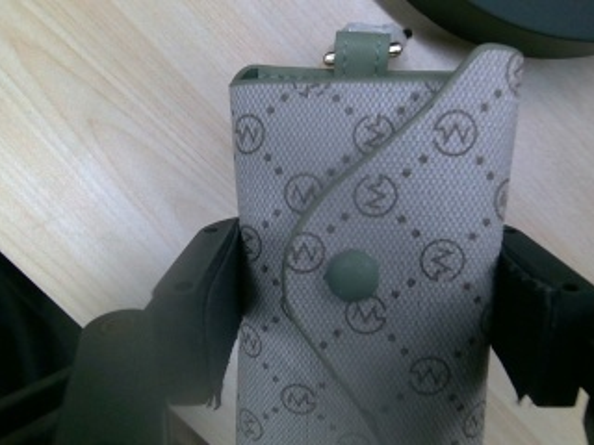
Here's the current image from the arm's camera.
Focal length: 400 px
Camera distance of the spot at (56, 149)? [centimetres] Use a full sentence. The distance between the lens and the spot at (56, 149) is 16.1 centimetres.
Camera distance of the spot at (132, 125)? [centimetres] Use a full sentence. The distance between the lens and the spot at (132, 125) is 15.5 centimetres.
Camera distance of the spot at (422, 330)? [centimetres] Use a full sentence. The distance between the lens and the spot at (422, 330) is 7.5 centimetres.
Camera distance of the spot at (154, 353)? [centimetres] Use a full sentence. The distance between the lens and the spot at (154, 353) is 6.2 centimetres.
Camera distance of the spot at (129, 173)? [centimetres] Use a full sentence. The distance between the lens and the spot at (129, 173) is 15.9 centimetres.
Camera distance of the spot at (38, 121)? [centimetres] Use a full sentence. The distance between the lens and the spot at (38, 121) is 16.0 centimetres.
